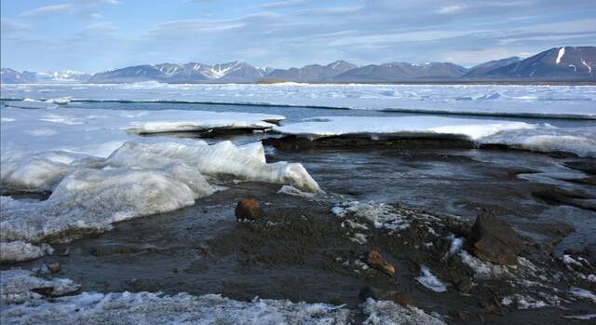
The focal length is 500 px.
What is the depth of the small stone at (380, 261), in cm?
459.0
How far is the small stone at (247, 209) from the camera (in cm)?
587.9
